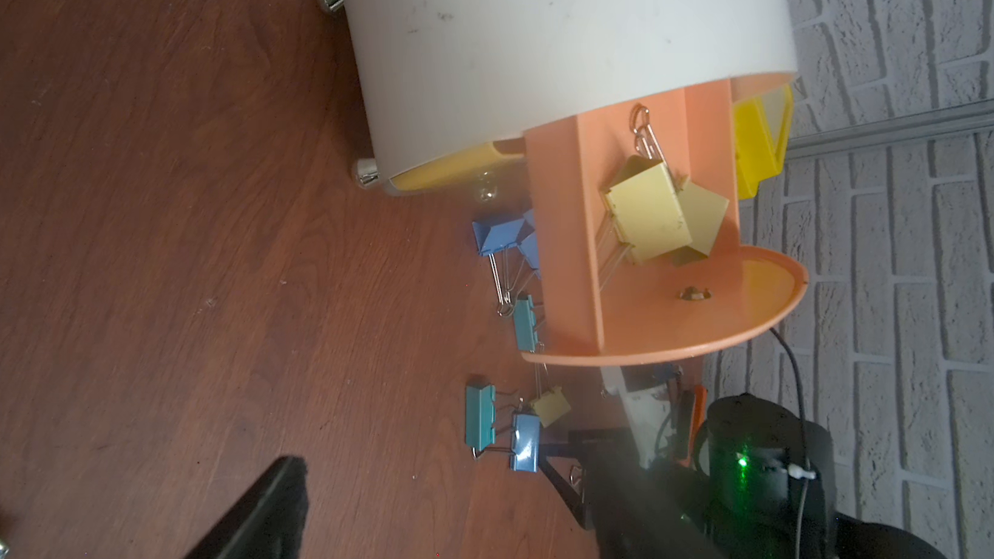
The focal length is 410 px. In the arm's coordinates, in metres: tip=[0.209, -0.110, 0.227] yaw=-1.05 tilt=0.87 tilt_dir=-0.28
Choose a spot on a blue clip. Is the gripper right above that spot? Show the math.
Blue clip: at (523, 307)
Spot straight below the gripper: (233, 340)
Offset right in the picture ≈ 0.273 m
Offset up in the picture ≈ 0.004 m
Picture right, in the arm's axes = (cos(yaw), sin(yaw)) = (cos(-1.05), sin(-1.05)) = (0.498, -0.867)
Picture up, in the arm's axes = (-sin(yaw), cos(yaw)) = (0.867, 0.498)
Move = offset right × picture right + offset up × picture up = 0.273 × (0.498, -0.867) + 0.004 × (0.867, 0.498) = (0.139, -0.235) m
Target = tip + move = (0.209, -0.110) + (0.139, -0.235) = (0.348, -0.345) m
Distance to move = √(0.139² + (-0.235)²) = 0.273 m
Lined up (within 0.02 m)? 0.273 ≥ 0.02, so no
